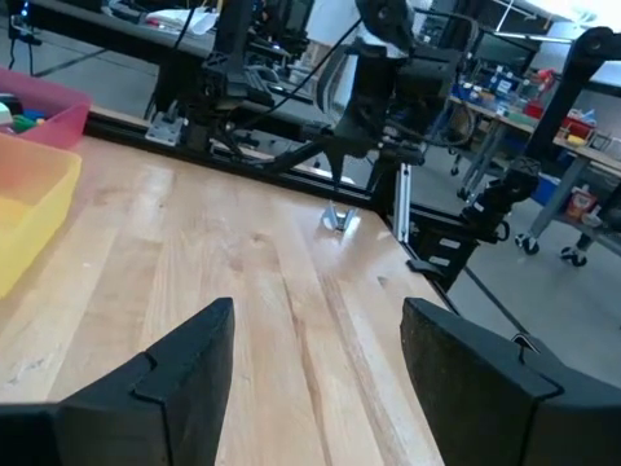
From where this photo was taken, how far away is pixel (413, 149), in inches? Close to 23.0 in.
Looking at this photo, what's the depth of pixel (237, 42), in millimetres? Maybe 652 mm.
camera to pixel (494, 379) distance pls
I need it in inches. Somewhere near 2.7 in.
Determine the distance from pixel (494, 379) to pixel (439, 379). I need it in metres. 0.020 m or so.
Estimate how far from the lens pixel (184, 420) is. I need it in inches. 2.6 in.
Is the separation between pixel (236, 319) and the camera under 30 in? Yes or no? yes
